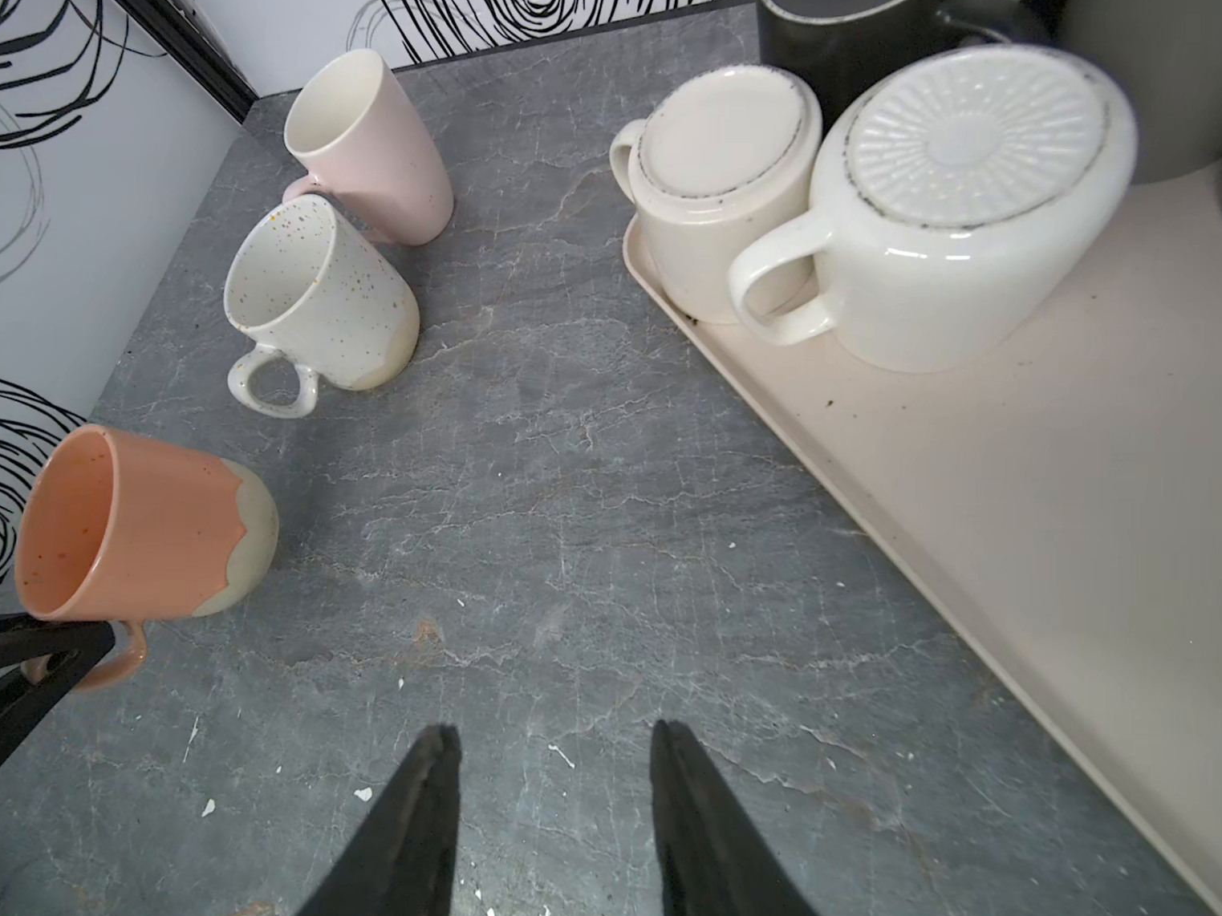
Input: To group a napkin with the orange mug at [150, 520], which side of the photo, left or right, should it be placed on?
Output: Left.
Input: If the arm must grab whichever item is horizontally nearer the left edge of the image, which does it take, the tall grey ceramic mug at [1193, 15] or the small white mug at [316, 296]?
Output: The small white mug.
Input: To move the orange mug at [150, 520] farther from the middle of the picture, which way would it have to go, left or right?
Output: Left.
Input: If someone who confuses left with right were asked to point at the object on the left here, which would they point at, the small white mug at [316, 296] or the tall grey ceramic mug at [1193, 15]?
Output: The tall grey ceramic mug.
Input: Suppose a cable pulls the small white mug at [316, 296] and the tall grey ceramic mug at [1193, 15] toward the lens at the same speed. Does the tall grey ceramic mug at [1193, 15] arrive first?
Output: Yes.
